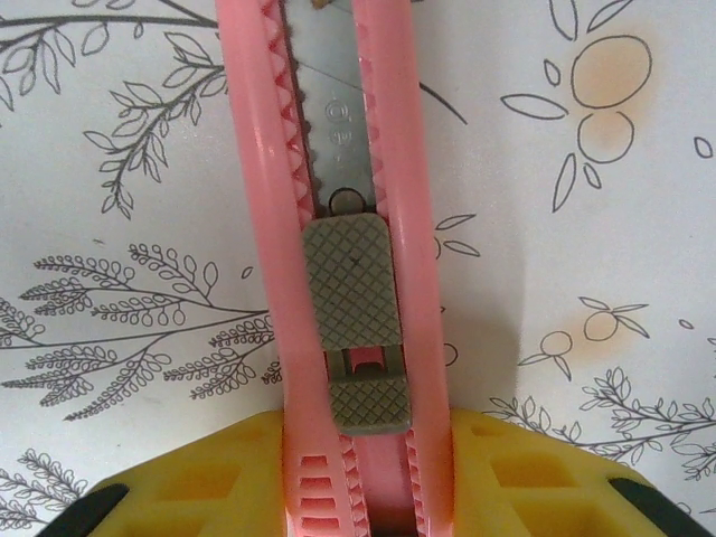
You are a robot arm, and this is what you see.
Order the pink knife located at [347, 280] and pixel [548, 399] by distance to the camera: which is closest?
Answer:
The pink knife located at [347, 280]
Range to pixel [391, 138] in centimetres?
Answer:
6 centimetres
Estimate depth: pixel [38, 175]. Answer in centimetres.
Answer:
8 centimetres
